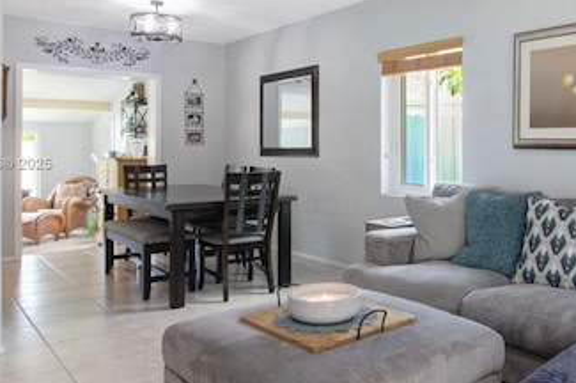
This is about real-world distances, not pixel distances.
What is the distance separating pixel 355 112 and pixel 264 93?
1.69 metres

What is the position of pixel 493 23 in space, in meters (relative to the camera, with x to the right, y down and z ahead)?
(1.40, -1.15, 3.58)

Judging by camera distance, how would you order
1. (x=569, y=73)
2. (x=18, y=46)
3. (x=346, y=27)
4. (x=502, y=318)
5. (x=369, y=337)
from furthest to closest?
(x=18, y=46), (x=346, y=27), (x=569, y=73), (x=502, y=318), (x=369, y=337)

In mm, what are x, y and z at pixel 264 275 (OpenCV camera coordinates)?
(-173, 741, 5118)

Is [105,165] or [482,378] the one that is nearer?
[482,378]

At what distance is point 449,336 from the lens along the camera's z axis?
195 cm

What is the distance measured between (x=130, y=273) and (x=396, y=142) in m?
2.69

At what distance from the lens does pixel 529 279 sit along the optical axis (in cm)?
279

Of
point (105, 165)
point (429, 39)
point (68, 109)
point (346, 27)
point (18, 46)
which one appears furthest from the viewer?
point (68, 109)

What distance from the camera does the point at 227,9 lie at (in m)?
5.39

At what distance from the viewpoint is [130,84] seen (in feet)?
27.6

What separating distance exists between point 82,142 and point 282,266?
21.9 ft

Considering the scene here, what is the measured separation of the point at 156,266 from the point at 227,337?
3496mm

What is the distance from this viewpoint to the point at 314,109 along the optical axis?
5.51 metres

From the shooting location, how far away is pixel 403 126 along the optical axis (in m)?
4.64

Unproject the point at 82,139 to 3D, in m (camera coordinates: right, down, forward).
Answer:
(-3.38, -0.91, 10.23)

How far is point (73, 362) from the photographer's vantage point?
327 cm

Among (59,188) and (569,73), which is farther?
(59,188)

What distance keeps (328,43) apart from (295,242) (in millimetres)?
2098

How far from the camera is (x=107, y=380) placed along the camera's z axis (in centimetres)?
300

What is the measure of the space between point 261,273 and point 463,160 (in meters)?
2.25

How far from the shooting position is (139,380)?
297cm

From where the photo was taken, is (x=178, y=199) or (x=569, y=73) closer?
(x=569, y=73)
